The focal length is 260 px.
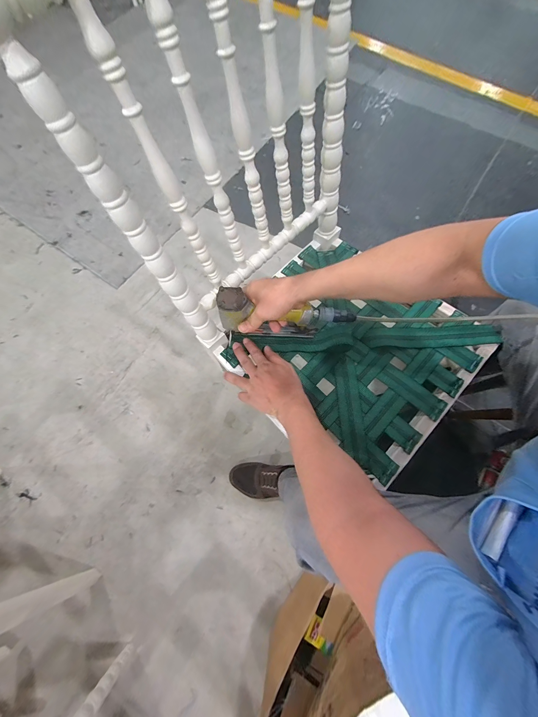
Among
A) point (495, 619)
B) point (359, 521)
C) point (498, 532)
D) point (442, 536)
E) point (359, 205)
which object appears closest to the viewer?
point (495, 619)

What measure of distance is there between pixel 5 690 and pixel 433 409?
133.3 centimetres

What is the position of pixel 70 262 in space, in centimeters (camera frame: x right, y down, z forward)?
(-84.3, -40.7, 112.4)

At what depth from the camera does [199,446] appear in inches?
36.06

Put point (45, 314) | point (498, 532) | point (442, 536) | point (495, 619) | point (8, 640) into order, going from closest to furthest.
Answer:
point (495, 619) → point (498, 532) → point (442, 536) → point (8, 640) → point (45, 314)

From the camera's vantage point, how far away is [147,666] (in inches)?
29.36

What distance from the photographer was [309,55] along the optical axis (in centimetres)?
33.8

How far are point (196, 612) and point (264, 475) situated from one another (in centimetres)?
43.3

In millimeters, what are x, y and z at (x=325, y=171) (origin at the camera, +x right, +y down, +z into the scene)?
(106, -351, 496)

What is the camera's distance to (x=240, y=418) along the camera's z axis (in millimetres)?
950

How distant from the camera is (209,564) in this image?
814 millimetres

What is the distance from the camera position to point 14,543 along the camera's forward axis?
82.6cm

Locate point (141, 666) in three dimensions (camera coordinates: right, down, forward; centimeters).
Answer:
(-35.8, 86.8, 74.5)

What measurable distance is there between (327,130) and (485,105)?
1.720m

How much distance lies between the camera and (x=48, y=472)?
2.894 ft

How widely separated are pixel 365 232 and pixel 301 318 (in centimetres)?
94.1

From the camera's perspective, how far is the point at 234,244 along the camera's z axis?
44.6 centimetres

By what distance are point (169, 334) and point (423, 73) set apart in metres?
1.985

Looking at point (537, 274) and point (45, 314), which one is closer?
point (537, 274)

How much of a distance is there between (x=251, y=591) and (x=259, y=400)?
27.44 inches

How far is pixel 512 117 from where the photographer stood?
1379mm

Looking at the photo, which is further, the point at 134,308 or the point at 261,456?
the point at 134,308

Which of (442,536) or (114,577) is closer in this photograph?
(442,536)
